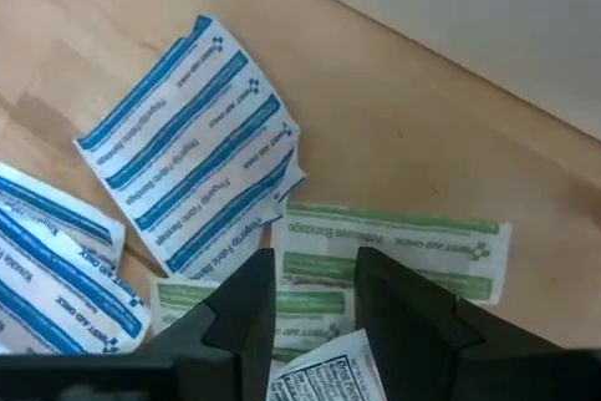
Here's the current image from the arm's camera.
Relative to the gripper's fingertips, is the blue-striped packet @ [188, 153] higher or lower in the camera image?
higher
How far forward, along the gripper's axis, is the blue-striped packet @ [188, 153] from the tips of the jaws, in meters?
~0.022 m
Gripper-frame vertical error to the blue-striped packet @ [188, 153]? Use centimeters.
2.7 cm up
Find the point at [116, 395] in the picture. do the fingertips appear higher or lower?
higher
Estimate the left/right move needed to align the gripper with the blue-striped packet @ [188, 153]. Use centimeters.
4.0 cm left
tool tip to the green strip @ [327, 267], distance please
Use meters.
~0.004 m
